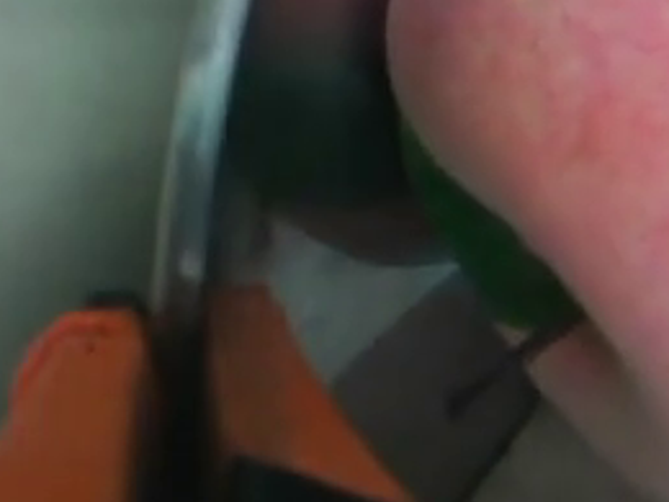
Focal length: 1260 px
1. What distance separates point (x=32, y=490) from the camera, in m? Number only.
0.083
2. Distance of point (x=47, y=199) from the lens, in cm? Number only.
14.8
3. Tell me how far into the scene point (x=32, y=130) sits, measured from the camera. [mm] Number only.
145
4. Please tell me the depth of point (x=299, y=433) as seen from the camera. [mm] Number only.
93
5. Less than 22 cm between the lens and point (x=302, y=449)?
yes
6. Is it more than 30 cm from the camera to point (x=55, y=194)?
no
